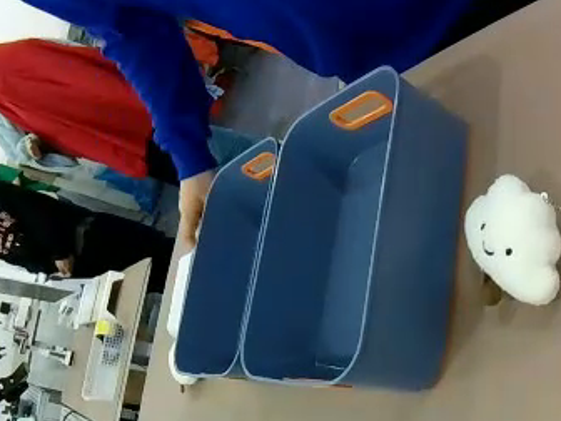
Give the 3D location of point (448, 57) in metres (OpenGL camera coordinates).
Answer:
(0.173, 0.162, -0.603)

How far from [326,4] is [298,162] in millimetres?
187

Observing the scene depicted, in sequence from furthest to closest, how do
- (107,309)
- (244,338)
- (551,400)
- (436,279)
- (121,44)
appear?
(107,309) > (121,44) > (244,338) > (436,279) > (551,400)

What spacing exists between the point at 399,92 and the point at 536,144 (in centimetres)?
11.9

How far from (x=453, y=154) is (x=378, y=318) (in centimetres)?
16.9

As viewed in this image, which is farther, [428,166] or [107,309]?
[107,309]

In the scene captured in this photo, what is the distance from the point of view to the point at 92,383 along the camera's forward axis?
2.032 metres

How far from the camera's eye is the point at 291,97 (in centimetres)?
334.7

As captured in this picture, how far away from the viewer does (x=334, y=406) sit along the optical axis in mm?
581

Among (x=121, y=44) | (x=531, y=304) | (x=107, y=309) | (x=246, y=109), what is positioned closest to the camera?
(x=531, y=304)

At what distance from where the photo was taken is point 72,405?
91.21 inches

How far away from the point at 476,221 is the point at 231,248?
0.448 metres

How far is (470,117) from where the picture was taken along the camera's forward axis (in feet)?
1.779

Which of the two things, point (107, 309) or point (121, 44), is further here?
point (107, 309)

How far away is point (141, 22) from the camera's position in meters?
0.757

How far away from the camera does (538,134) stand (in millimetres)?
459

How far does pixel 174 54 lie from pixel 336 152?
282 mm

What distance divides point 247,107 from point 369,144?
130.35 inches

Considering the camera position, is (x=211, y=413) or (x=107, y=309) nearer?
(x=211, y=413)

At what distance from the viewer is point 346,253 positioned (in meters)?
0.640

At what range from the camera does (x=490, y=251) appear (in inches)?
16.21

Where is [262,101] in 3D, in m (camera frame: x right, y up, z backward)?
(-0.108, 0.677, -3.696)

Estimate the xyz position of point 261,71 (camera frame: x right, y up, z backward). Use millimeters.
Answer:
(-126, 919, -3908)
